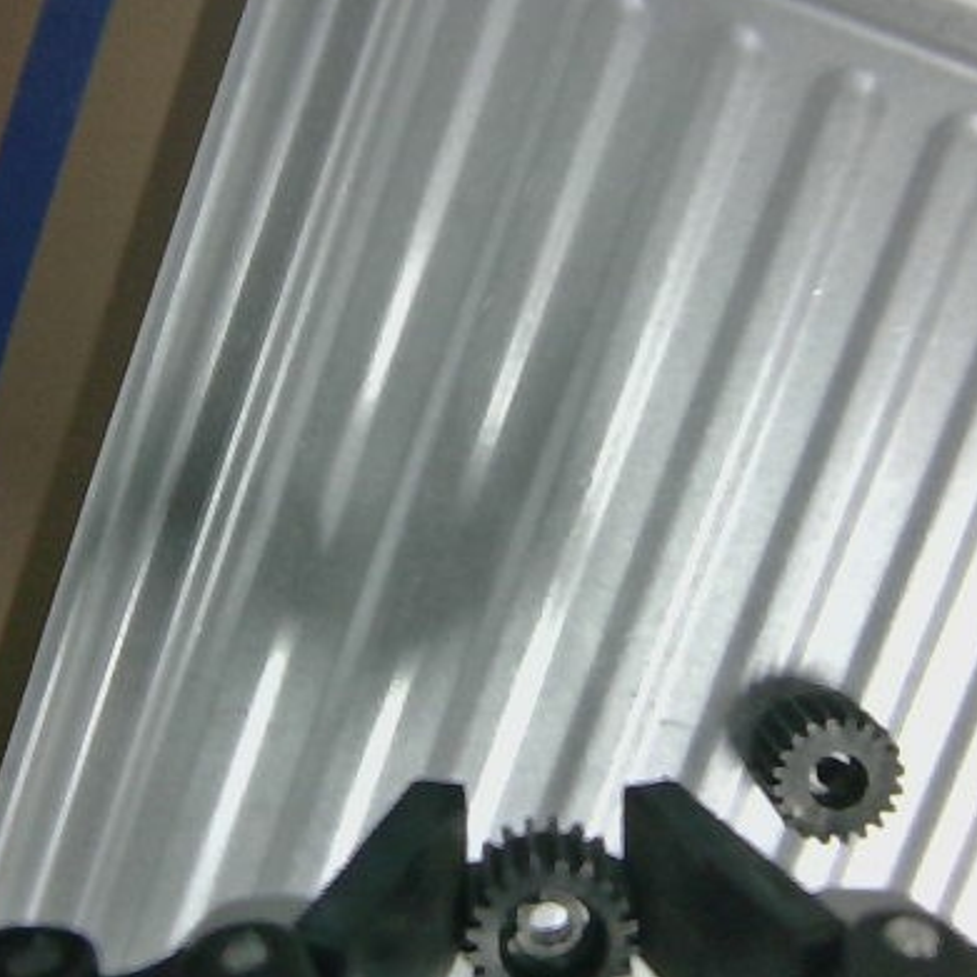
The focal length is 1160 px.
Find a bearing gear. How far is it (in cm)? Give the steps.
Position in the image: (553, 930)
Opposite edges: (473, 915), (630, 915)
Span in pixels = 630 − 473 = 157 px
True span ≈ 1.9 cm
Distance = focal length × true span ÷ span in pixels = 1160 × 1.9 ÷ 157 = 14.0 cm
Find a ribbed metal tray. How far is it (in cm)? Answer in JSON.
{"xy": [703, 286], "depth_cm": 18.3}
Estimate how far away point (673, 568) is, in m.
0.188
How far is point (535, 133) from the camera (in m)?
0.180
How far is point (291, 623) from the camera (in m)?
0.187
